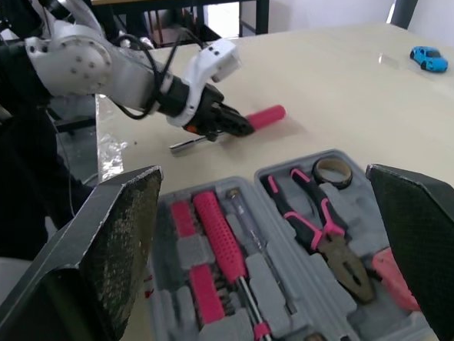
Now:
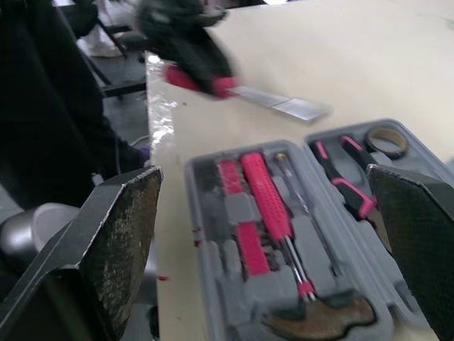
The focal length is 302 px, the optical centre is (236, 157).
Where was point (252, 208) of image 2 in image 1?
[205, 250]
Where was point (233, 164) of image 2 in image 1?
[185, 205]
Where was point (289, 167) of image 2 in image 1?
[241, 204]
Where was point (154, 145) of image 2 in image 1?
hidden
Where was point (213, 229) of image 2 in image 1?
[165, 276]
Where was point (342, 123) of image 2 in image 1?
[292, 155]
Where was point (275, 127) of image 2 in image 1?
[227, 163]
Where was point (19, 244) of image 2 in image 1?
out of view
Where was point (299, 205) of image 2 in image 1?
[253, 242]
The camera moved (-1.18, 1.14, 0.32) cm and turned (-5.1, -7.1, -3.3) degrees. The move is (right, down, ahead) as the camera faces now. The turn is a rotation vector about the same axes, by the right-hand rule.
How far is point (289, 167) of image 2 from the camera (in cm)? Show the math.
Match in image 1: (241, 204)
Lens distortion: small
Corrected for the turn = (241, 204) rotated by (5.1, 7.1, 3.3) degrees = (277, 178)
Parallax in x = 277 - 289 = -12 px
Pixels from centre = 277 - 236 = 41 px
Depth = (focal length · move right - pixels from centre · move ahead) / parallax = (302 · (-1.18) - 41 · 0.32) / (-12) = (-356.36 - 13.12) / (-12) = -369.48 / (-12) = 30.8 cm
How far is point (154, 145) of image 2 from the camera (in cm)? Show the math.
Match in image 1: hidden, so can't triangulate
Depth by eye ≈ 36.2 cm
